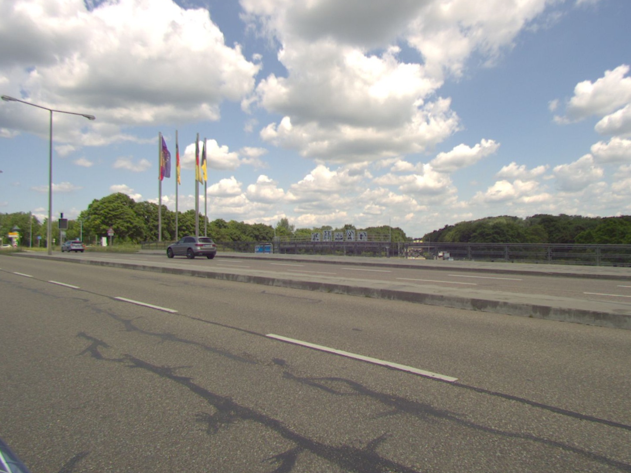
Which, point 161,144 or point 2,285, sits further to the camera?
point 161,144

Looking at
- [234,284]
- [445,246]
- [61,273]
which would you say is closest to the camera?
[234,284]

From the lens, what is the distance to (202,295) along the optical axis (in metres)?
10.8

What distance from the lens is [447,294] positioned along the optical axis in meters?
8.28

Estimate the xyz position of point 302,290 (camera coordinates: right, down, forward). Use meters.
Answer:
(-0.30, 1.30, 10.92)

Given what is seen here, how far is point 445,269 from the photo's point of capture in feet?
70.5

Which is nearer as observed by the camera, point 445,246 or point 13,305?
point 13,305

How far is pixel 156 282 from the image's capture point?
550 inches

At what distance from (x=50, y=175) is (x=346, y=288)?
29.5 metres

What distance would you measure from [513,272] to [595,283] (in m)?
4.76

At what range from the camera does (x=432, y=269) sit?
2206 centimetres

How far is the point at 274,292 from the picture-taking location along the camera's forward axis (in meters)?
10.7

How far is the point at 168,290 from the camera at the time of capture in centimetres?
1182

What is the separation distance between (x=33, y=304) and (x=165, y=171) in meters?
69.9

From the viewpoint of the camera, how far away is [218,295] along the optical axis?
1057cm

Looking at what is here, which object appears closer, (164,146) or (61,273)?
(61,273)

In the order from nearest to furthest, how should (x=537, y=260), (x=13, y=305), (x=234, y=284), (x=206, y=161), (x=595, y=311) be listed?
1. (x=595, y=311)
2. (x=13, y=305)
3. (x=234, y=284)
4. (x=537, y=260)
5. (x=206, y=161)

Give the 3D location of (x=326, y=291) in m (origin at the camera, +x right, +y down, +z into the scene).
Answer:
(0.27, 1.28, 10.42)

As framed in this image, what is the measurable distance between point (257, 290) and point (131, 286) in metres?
4.46

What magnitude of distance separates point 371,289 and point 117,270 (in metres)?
13.6

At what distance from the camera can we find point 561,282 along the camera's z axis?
14.5m

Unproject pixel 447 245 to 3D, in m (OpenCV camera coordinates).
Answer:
(8.14, 0.51, 26.32)

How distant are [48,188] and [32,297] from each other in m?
23.9
